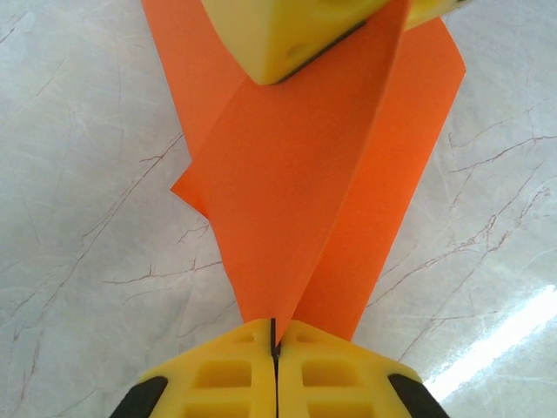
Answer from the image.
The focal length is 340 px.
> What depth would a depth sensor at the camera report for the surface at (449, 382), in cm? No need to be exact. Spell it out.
ten centimetres
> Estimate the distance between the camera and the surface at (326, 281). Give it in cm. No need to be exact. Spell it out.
ten centimetres
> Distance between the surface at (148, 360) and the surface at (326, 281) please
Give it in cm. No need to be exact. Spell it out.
six centimetres
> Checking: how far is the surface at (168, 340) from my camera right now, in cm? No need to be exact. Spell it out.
eleven centimetres
